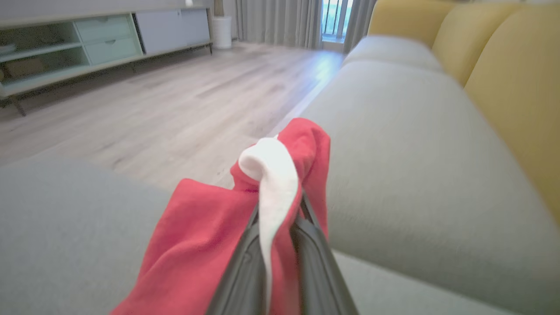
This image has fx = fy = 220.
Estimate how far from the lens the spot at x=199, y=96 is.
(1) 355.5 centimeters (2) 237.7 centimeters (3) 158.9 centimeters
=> (3)
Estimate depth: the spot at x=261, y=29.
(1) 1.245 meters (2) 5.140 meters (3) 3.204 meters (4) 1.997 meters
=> (3)
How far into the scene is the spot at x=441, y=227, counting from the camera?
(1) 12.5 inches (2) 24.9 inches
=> (1)
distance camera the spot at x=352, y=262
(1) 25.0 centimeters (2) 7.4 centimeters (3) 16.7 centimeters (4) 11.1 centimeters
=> (1)
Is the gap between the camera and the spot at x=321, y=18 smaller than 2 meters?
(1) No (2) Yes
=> (1)
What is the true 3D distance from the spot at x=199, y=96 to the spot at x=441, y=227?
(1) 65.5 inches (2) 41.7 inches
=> (1)
